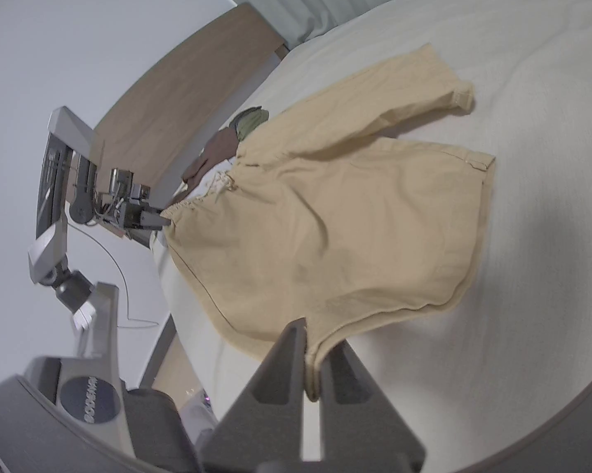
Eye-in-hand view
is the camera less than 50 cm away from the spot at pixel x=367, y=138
yes
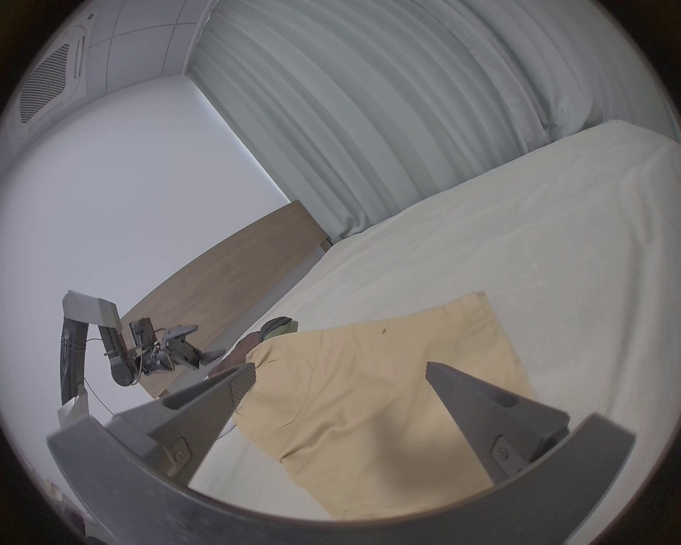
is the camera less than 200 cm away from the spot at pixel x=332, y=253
yes
